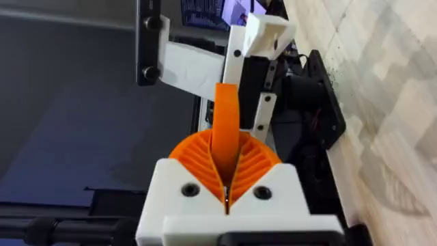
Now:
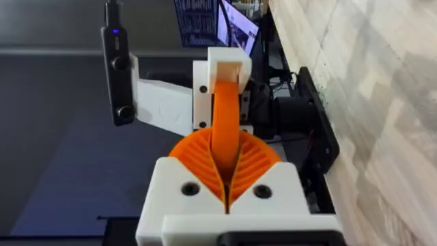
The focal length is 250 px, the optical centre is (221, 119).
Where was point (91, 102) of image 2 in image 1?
[81, 74]
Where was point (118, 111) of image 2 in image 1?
[144, 71]
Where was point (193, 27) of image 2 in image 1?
[195, 6]
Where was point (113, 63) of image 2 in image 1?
[145, 22]
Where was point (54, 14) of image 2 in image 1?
out of view
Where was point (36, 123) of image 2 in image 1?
[21, 90]
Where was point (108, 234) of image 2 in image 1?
[95, 205]
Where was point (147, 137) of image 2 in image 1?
[137, 114]
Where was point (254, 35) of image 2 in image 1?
hidden
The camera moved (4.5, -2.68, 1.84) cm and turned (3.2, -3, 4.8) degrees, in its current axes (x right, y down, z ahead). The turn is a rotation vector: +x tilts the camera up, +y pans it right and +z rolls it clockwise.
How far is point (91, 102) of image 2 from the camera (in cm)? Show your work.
Match in image 1: (81, 74)
Lens distortion: small
Corrected for the turn = (81, 74) rotated by (-3.2, 3, -4.8) degrees = (96, 100)
Shift in x = 96 - 91 = 5 px, too small to triangulate
Estimated depth ≈ 304.6 cm
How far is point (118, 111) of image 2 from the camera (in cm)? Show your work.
Match in image 1: (144, 71)
Lens distortion: small
Corrected for the turn = (144, 71) rotated by (-3.2, 3, -4.8) degrees = (156, 92)
Shift in x = 156 - 118 = 38 px
Pixels from centre = 156 - 221 = -65 px
Depth = (focal length · move right - pixels from centre · move ahead) / shift = (250 · 4.5 - (-65) · 1.84) / 38 = (1125 - (-119.6)) / 38 = 1244.6 / 38 = 32.8 cm
